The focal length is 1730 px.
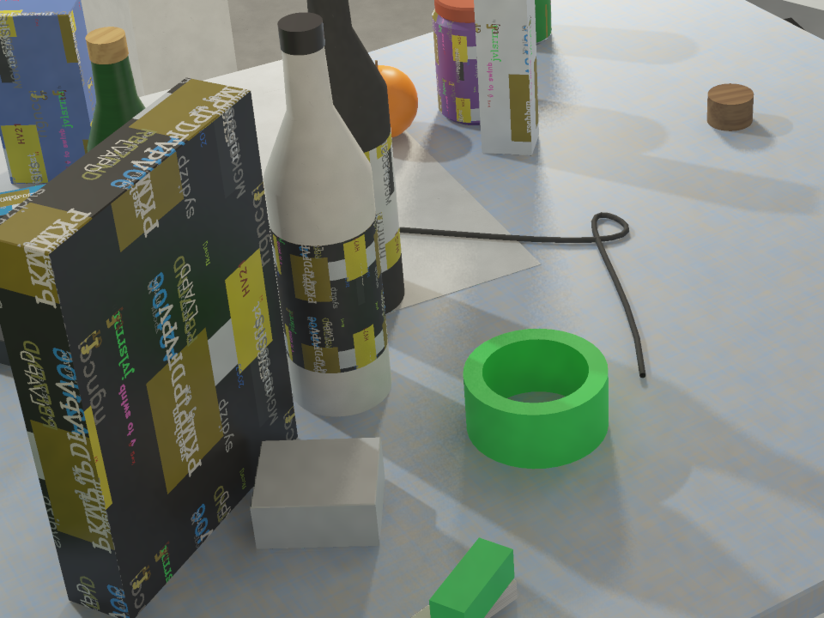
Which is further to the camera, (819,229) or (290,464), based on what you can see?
(819,229)

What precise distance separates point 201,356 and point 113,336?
10.2cm

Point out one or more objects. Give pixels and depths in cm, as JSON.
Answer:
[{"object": "box", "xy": [318, 493], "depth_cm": 115.2}, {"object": "bottle", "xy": [324, 239], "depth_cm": 119.4}]

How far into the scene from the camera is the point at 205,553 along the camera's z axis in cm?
116.8

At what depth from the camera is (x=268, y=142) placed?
1.638 metres

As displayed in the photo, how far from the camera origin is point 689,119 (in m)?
1.618

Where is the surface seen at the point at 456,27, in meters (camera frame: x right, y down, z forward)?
(0.040, -0.256, 1.579)

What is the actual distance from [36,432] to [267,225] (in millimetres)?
214

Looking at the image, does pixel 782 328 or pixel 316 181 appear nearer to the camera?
pixel 316 181

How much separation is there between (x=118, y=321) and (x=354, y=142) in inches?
9.66

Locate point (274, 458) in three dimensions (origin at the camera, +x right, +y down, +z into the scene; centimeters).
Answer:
(-9.4, 10.3, 118.6)

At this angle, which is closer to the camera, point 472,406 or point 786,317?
point 472,406

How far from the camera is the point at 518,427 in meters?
1.198

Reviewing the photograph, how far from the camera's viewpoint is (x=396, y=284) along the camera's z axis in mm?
1385

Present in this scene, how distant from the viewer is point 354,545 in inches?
45.71

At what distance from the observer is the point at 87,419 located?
40.30 inches

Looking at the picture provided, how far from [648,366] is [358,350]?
0.735ft

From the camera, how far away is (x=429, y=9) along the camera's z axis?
11.792ft
